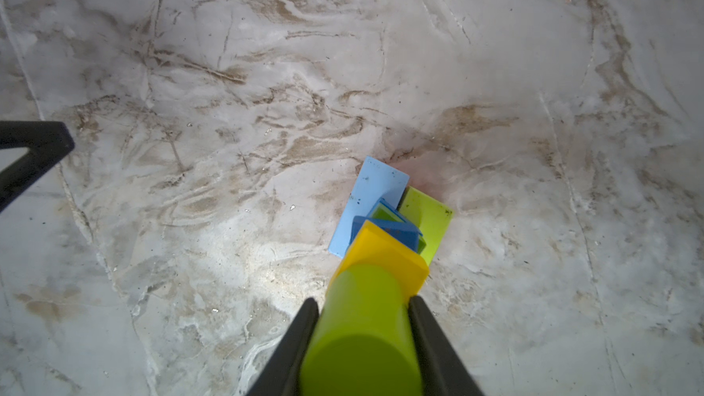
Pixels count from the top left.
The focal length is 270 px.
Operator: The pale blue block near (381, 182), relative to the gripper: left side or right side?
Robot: right
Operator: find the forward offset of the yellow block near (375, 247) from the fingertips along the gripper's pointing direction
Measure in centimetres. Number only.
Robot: 1.5
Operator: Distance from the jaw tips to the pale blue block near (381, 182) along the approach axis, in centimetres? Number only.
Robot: 7.6
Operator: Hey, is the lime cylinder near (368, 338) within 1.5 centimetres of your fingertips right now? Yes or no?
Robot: no
